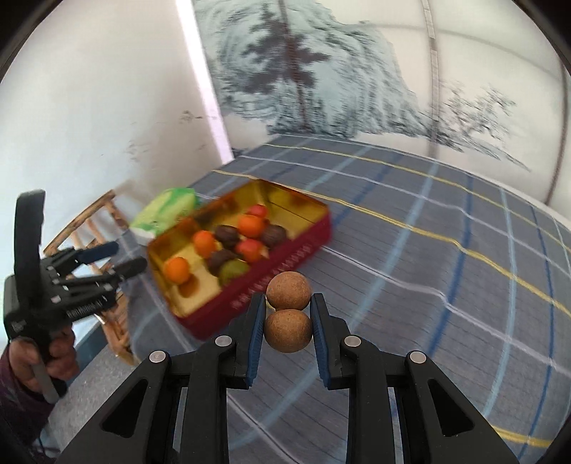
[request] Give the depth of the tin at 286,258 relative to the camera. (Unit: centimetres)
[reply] The camera is 26.1 centimetres from the tin at 286,258.
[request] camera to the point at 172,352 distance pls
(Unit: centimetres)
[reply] That's 21.5 centimetres.
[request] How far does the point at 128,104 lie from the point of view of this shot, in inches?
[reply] That's 25.8 inches.
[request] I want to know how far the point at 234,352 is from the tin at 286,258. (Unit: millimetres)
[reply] About 187 millimetres.
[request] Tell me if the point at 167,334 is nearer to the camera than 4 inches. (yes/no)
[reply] no
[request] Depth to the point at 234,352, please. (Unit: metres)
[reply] It's 0.076 metres away.
